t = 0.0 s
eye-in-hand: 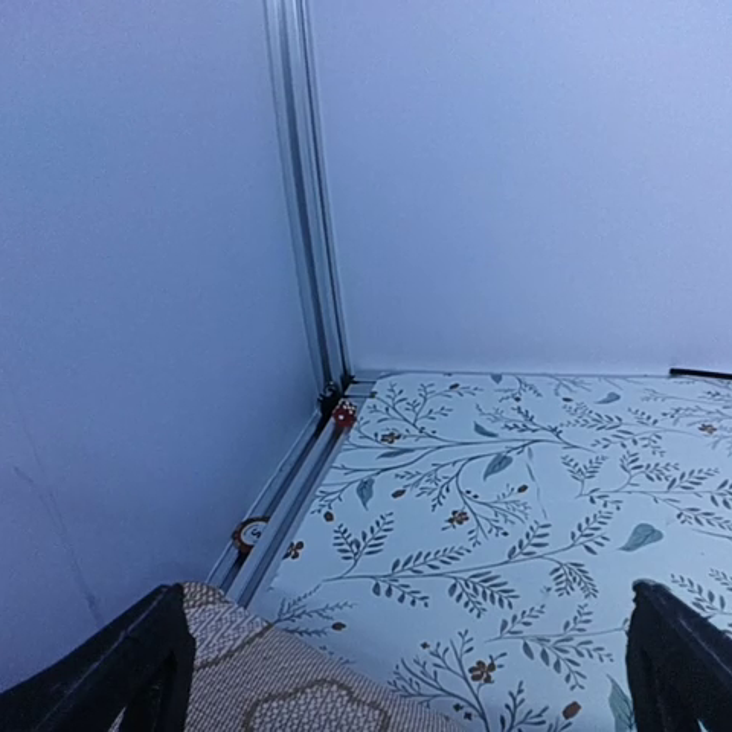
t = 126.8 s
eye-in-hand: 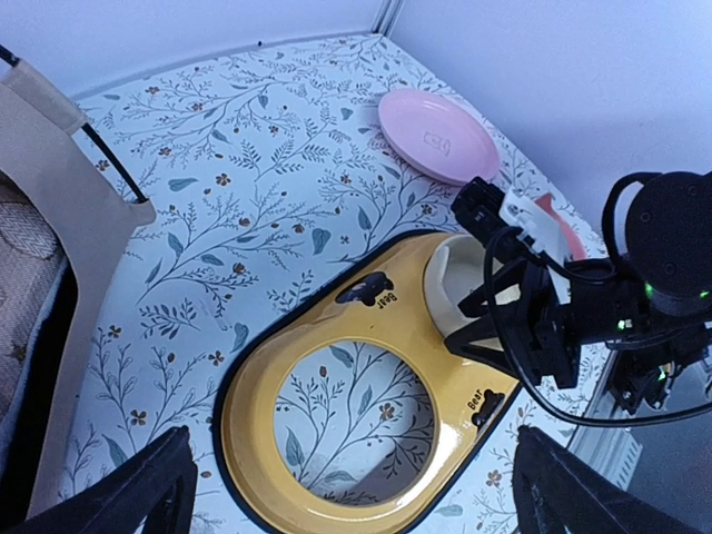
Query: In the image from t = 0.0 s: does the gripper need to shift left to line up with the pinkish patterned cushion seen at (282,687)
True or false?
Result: true
